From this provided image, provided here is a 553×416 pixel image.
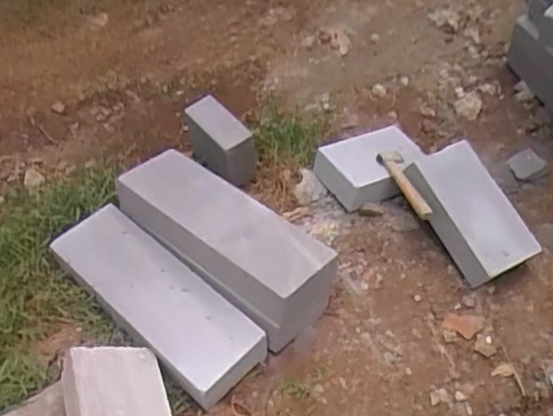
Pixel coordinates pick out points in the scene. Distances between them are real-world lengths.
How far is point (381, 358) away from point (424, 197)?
489 mm

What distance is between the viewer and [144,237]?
153.3 centimetres

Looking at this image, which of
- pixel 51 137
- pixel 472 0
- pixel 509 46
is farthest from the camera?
pixel 472 0

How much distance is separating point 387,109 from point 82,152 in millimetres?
1032

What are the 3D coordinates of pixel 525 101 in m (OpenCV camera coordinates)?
(0.883, -0.375, 2.122)

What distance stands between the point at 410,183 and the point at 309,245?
44.5 cm

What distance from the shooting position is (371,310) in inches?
60.02

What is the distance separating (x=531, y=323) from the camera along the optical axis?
5.109 feet

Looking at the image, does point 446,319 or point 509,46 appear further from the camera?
point 509,46

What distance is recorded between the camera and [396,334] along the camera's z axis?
1.484 metres

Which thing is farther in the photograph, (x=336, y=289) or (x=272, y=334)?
(x=336, y=289)

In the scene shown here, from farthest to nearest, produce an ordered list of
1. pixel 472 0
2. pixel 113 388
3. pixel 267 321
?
pixel 472 0 → pixel 267 321 → pixel 113 388

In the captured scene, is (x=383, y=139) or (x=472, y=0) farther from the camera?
(x=472, y=0)

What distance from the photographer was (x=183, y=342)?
136.4 centimetres

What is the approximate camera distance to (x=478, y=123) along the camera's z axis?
201.2 centimetres

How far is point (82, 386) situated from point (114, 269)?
1.172ft

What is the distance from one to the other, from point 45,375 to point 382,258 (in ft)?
3.043

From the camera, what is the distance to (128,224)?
1.556 m

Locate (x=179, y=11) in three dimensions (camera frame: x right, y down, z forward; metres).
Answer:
(-0.431, -0.871, 2.657)

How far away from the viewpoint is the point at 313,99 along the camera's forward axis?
2155 millimetres

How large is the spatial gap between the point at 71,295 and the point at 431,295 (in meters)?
0.935

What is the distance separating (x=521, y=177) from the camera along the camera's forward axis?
6.227 feet

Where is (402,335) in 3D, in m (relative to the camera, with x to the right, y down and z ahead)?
(0.315, 0.319, 1.488)
